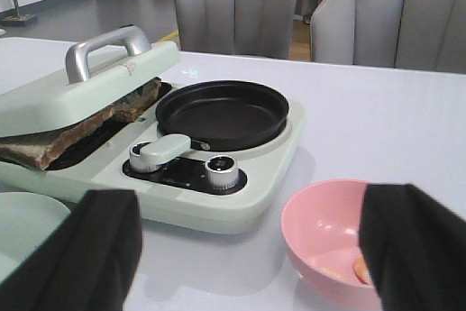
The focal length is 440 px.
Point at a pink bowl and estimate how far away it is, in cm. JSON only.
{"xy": [315, 230], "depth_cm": 42.0}
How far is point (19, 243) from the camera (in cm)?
44.0
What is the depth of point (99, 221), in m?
0.09
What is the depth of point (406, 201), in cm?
9.4
